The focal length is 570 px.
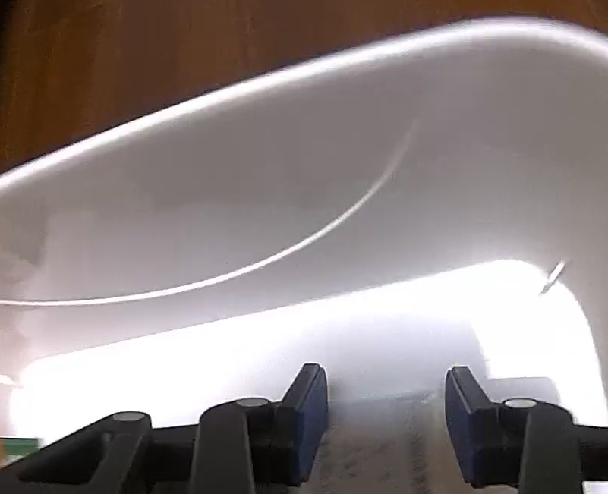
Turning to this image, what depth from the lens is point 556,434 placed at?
0.257ft

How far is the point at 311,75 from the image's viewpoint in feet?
0.381

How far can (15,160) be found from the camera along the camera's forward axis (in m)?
0.536

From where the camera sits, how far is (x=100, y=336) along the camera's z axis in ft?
0.712

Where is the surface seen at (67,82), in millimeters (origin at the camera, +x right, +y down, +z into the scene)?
(-256, -171, 545)

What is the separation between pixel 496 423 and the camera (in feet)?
0.317

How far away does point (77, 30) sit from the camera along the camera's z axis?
56.8 cm

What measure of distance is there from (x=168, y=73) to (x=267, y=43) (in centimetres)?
9.8

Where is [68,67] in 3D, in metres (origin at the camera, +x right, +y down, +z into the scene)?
(-0.259, -0.189, 0.551)

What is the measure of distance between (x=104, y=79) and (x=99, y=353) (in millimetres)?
389

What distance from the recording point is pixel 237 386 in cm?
20.5

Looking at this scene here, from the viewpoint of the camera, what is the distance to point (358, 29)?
0.453 m

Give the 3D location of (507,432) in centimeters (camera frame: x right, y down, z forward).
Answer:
(3.6, 3.4, 9.4)

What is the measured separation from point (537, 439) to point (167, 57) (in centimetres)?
50.8

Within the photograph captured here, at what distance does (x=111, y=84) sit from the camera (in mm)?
521
